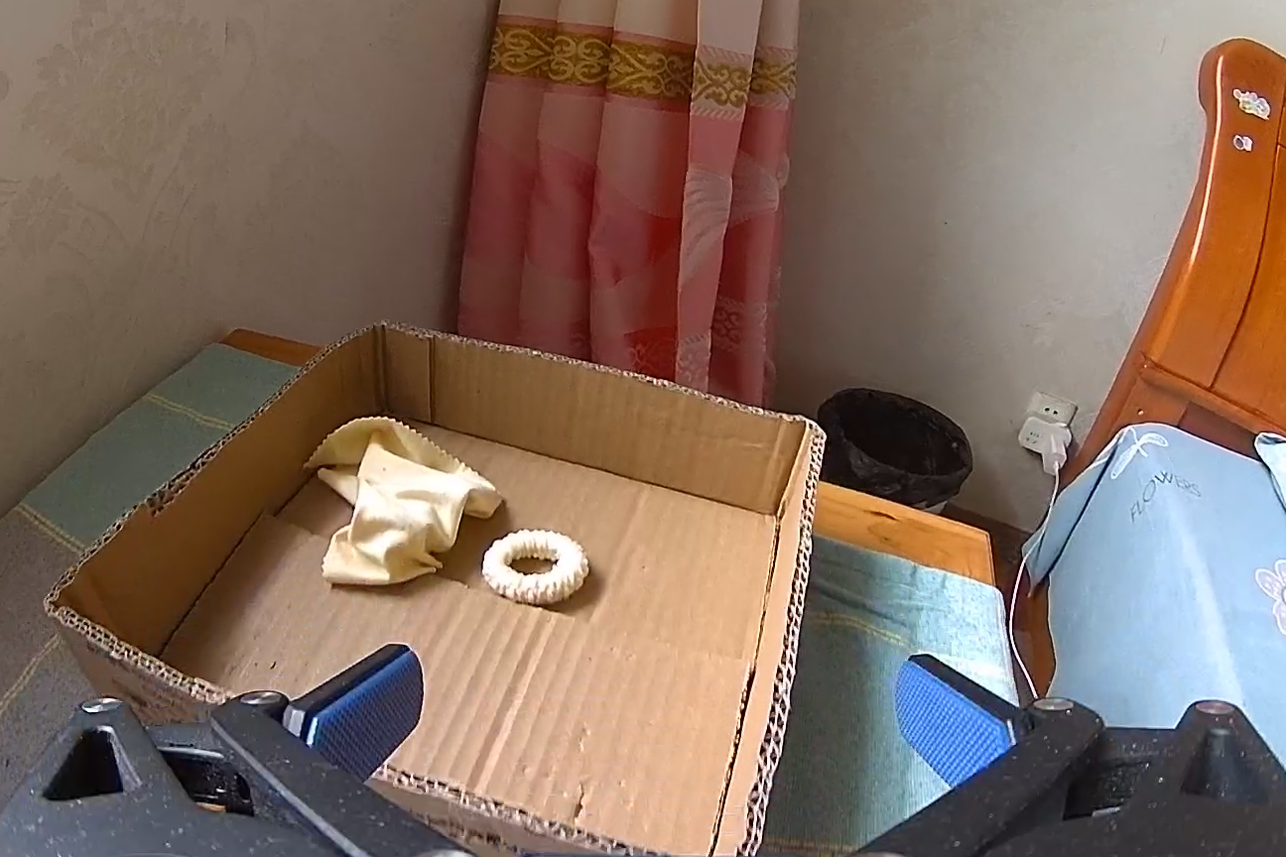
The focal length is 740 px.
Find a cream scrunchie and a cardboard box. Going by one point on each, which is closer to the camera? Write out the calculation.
Cream scrunchie: pixel (535, 590), depth ≈ 31.5 cm
Cardboard box: pixel (617, 720), depth ≈ 27.8 cm
Comparison: 27.8 < 31.5
Closer: cardboard box
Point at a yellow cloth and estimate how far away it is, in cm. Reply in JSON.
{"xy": [408, 491], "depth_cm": 32.3}
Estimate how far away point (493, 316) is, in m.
0.844
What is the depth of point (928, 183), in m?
1.015
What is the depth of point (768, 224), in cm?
89.9
